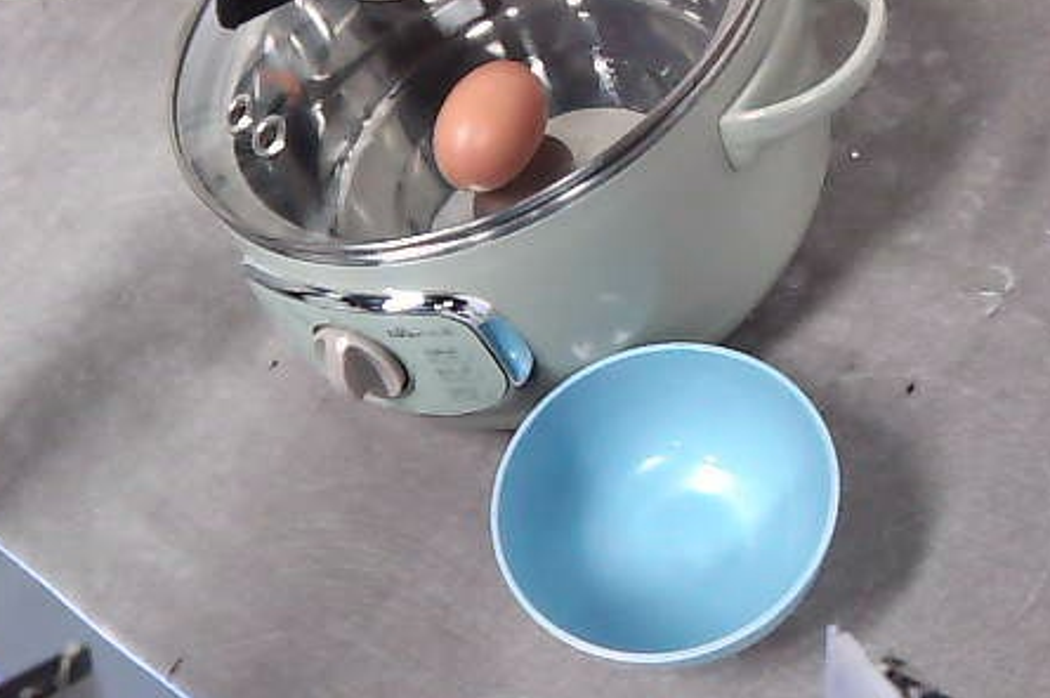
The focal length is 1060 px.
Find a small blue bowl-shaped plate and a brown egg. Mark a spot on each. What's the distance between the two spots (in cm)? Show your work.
Small blue bowl-shaped plate: at (666, 498), depth ≈ 41.4 cm
Brown egg: at (491, 123), depth ≈ 43.0 cm
Offset in the image plane ≈ 16.6 cm
Depth offset = 43.0 - 41.4 = 1.6 cm
Straight-line distance = √(offset in the image plane² + depth offset²) = √(16.6² + 1.6²) = 16.7 cm
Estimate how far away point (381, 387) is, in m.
0.402
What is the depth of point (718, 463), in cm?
40.6
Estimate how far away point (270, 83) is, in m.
0.439
